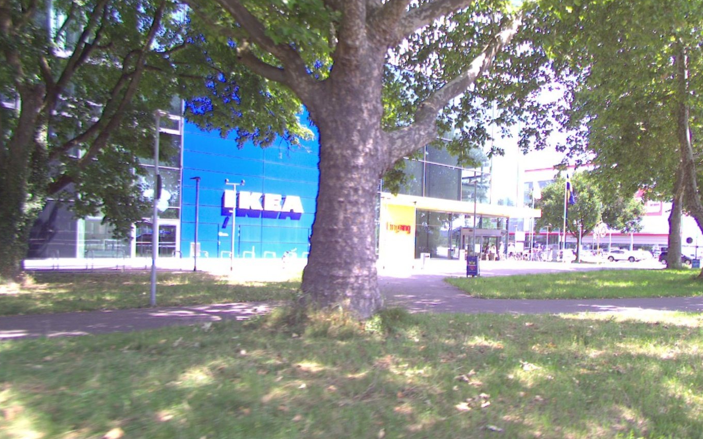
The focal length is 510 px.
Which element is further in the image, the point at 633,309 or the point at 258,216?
the point at 258,216

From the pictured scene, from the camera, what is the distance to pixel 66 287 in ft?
53.3

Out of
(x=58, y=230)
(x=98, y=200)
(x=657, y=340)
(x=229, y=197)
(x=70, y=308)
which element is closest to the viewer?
(x=657, y=340)

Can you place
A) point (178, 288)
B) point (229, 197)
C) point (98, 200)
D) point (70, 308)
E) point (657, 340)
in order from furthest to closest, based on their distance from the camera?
point (229, 197), point (98, 200), point (178, 288), point (70, 308), point (657, 340)

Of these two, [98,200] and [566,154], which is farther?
[98,200]

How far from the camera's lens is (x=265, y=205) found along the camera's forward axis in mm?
33944

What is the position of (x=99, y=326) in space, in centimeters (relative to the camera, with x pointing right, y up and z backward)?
(-433, -178, -891)

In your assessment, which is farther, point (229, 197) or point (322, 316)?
point (229, 197)

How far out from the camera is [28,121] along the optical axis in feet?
51.9

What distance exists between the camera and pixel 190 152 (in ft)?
102

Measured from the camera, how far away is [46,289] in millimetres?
15515

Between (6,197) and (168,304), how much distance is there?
748cm

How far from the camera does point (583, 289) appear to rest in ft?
51.7

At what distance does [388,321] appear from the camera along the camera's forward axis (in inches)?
283

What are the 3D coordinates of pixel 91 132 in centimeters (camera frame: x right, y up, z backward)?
(-945, 303, -1923)

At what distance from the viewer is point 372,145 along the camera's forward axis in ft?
25.1

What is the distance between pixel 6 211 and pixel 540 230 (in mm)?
60804

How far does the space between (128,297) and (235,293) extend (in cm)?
287

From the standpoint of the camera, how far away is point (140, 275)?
65.5ft

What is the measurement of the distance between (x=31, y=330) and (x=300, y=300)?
4.68 m

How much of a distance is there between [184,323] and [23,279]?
37.1 ft

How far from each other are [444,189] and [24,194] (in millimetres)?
53138

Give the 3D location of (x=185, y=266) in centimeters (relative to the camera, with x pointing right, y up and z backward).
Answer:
(-817, -226, -2550)
